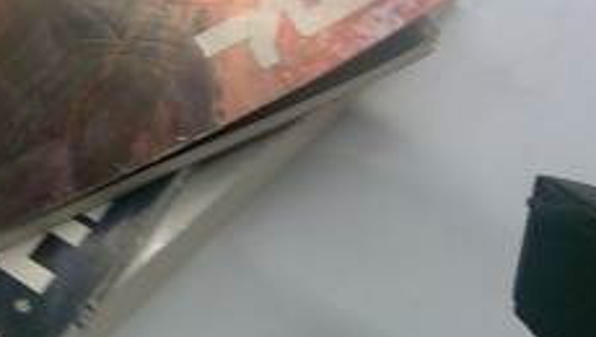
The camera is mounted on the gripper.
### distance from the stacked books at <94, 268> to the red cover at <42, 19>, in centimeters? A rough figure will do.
Roughly 6 cm in a straight line.

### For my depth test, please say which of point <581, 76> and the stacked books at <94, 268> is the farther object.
Looks like point <581, 76>.

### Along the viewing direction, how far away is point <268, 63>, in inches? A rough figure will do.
I'd say 5 in.

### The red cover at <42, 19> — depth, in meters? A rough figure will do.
I'd estimate 0.12 m.

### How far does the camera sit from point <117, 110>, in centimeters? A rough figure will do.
Looks like 11 cm.

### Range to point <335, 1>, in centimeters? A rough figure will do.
Looks like 13 cm.

